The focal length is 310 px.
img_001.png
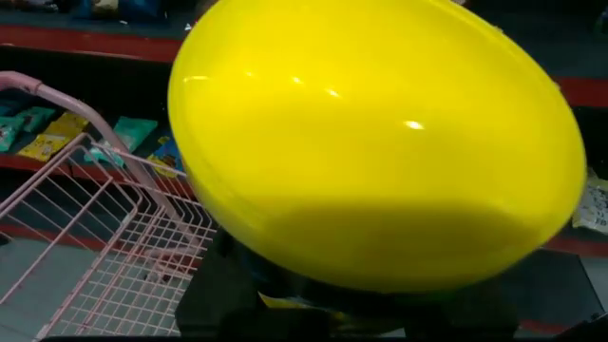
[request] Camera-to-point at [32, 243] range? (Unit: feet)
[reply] Looks like 4.3 feet.
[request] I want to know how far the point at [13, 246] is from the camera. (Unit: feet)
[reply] The point at [13, 246] sits about 4.2 feet away.
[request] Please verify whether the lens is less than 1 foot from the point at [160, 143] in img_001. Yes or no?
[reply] no
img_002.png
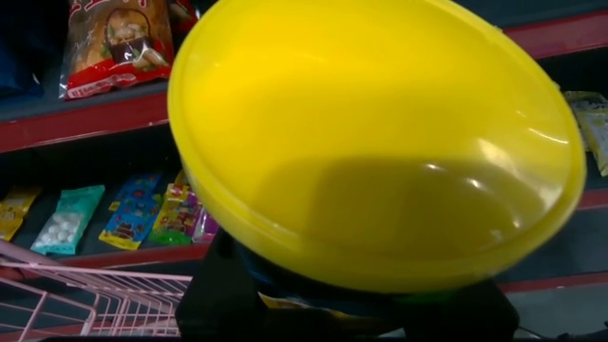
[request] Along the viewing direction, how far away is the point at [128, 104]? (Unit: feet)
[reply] Roughly 1.3 feet.
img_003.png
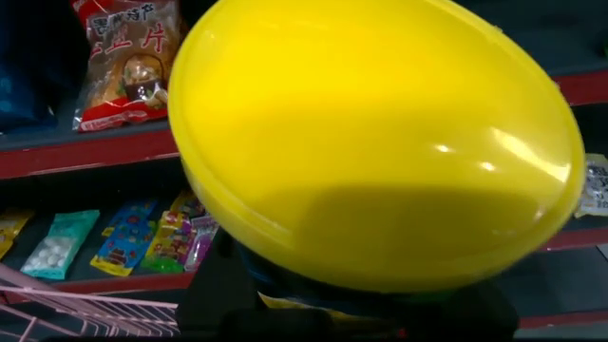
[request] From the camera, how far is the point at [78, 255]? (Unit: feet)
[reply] About 2.6 feet.
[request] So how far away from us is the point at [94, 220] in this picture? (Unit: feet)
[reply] Estimated at 2.8 feet.
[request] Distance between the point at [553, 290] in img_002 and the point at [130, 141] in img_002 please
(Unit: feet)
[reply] Looks like 4.4 feet.
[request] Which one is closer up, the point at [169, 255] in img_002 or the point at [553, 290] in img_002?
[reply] The point at [169, 255] in img_002, by the look of it.
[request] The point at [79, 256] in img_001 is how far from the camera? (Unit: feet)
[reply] I'd say 4.1 feet.
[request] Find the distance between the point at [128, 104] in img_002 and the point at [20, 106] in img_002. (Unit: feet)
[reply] Straight line: 0.6 feet.
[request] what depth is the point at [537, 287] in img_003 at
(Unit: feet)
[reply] Maybe 3.3 feet.
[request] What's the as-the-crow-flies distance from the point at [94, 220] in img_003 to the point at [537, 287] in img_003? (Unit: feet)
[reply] Around 4.5 feet.
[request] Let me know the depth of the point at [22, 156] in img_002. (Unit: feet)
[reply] Around 2.9 feet.
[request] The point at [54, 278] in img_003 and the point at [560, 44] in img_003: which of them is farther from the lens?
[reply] That would be the point at [54, 278] in img_003.
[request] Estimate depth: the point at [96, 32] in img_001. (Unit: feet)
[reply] Its depth is about 1.9 feet.
